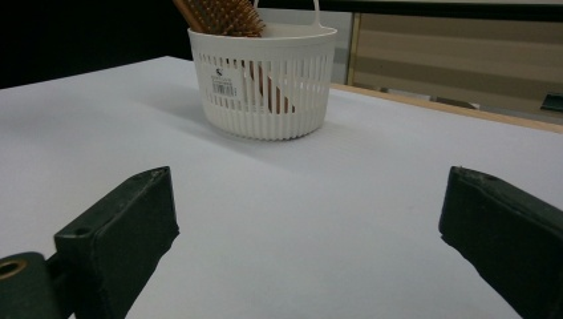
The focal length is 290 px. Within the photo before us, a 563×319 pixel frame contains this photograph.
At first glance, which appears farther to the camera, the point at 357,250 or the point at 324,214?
the point at 324,214

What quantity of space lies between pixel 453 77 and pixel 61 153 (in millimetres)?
1407

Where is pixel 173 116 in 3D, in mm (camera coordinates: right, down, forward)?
(-134, -54, 360)

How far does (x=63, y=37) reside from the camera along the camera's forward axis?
691mm

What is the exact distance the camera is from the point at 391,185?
0.773ft

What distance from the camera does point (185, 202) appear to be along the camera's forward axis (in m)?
0.216

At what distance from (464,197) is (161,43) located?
3.389 ft

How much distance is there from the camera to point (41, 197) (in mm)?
221

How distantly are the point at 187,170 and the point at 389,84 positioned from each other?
4.496 feet

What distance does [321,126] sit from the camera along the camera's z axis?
1.095ft

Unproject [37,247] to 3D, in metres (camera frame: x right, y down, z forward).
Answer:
(-0.151, 0.055, 0.178)

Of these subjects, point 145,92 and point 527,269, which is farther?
point 145,92

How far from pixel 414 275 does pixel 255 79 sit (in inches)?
7.78

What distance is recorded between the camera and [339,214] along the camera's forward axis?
0.206m

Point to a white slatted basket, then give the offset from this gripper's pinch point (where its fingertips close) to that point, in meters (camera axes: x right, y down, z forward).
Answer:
(264, 85), offset (-0.024, -0.074, 0.154)

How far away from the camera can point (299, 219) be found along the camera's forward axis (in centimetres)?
20.1

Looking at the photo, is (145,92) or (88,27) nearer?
(145,92)

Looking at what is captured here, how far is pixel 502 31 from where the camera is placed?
107.3 centimetres

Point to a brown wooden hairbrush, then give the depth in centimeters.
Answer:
(221, 16), 30.4 centimeters
